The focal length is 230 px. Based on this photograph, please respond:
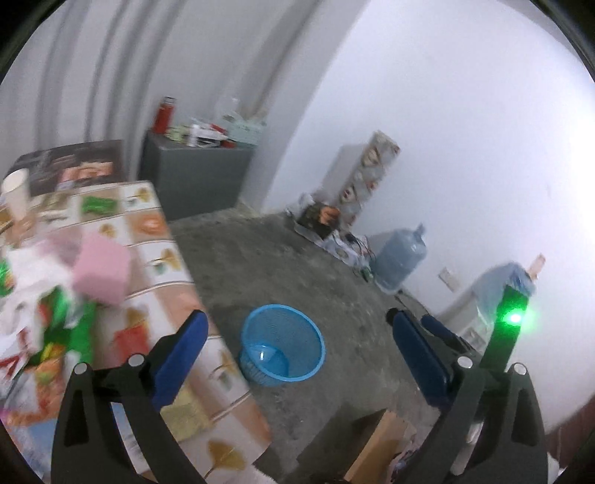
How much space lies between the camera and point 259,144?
1279 mm

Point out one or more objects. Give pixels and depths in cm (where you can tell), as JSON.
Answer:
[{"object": "table", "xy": [164, 268], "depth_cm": 32.4}, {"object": "cardboard box", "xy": [379, 443]}, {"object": "blue mesh basket", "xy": [283, 344]}, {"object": "white paper cup", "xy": [17, 194]}, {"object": "pink box", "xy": [102, 272], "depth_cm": 22.0}]

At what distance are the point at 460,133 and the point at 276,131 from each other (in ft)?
3.882

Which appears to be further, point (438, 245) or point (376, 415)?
point (438, 245)

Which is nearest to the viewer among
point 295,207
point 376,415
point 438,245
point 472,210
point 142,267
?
point 142,267

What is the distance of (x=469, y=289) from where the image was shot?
127.4cm

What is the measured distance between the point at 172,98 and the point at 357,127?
4.050ft

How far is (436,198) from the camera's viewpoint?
1.283 m

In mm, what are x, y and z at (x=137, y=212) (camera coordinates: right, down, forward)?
(-324, -78, 376)

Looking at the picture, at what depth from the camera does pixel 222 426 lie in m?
0.194

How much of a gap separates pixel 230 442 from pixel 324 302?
3.181ft

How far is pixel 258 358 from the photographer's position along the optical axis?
2.355 ft

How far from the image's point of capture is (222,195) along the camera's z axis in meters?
1.258

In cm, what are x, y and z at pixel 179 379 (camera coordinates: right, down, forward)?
(-4.6, 5.0, 7.1)

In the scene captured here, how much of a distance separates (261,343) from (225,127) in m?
1.081

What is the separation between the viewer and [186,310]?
0.293 metres

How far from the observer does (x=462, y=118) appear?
1.010 meters

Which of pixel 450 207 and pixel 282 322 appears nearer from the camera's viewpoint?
pixel 282 322
